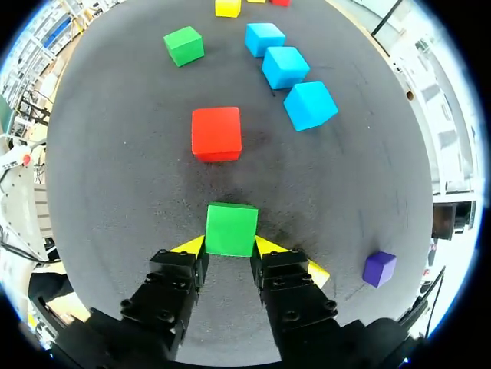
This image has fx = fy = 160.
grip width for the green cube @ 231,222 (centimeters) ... 3
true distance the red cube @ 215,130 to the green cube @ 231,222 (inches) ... 2
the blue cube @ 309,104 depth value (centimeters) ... 10
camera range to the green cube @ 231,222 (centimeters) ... 8
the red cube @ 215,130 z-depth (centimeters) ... 9
